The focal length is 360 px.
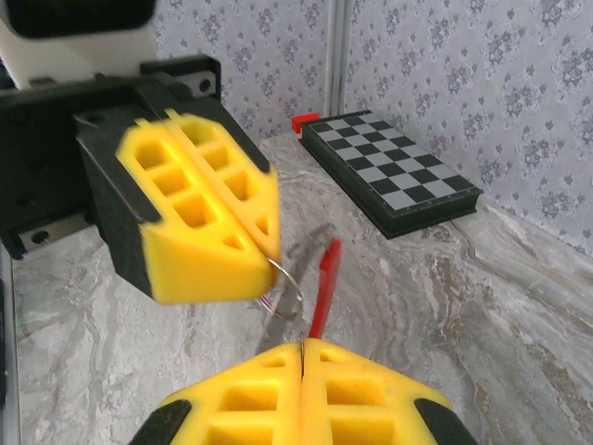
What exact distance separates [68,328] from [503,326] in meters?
0.53

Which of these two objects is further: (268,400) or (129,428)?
(129,428)

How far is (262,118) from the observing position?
0.85 meters

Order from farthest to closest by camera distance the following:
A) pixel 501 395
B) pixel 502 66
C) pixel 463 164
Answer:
pixel 463 164, pixel 502 66, pixel 501 395

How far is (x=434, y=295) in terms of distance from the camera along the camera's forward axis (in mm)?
475

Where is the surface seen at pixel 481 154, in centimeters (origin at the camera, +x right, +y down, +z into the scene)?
(33.0, -12.3, 64.6)

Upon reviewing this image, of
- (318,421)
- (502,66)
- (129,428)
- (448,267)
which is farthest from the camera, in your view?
(502,66)

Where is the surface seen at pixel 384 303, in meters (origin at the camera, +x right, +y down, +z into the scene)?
(0.112, 0.104, 0.464)

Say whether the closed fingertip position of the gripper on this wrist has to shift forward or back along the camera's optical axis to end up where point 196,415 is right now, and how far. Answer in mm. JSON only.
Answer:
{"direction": "back", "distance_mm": 34}

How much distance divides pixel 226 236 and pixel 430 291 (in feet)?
1.41

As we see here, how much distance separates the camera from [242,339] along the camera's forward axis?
0.42 metres

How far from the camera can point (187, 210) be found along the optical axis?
0.359 ft

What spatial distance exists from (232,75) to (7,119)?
706 millimetres

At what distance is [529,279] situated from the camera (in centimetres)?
49.4

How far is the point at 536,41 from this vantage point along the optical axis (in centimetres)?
51.5

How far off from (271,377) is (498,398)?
39.7 cm

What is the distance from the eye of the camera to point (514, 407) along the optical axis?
0.36 m

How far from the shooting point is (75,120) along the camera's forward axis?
117mm

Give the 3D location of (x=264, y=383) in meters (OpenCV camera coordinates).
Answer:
(-0.007, 0.032, 0.071)

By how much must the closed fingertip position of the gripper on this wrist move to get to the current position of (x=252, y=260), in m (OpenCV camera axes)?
(-0.014, -0.024, 0.012)

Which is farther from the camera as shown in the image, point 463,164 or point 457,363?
point 463,164

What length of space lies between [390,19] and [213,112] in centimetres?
71.8

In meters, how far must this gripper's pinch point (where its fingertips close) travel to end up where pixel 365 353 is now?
0.34

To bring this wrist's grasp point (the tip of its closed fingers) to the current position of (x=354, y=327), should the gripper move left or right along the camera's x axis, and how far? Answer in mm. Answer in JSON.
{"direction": "right", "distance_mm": 68}

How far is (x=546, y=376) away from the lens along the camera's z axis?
389mm

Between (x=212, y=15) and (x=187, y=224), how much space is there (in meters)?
0.69
